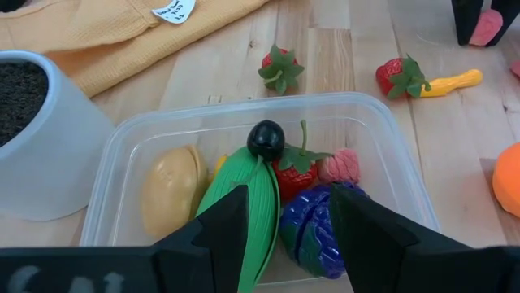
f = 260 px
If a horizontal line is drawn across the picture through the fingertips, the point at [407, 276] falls below it.
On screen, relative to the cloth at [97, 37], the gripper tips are lower.
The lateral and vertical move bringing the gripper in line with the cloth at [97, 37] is 178 millimeters to the left and 72 millimeters up.
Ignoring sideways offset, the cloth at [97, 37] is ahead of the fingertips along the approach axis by 188 millimeters.
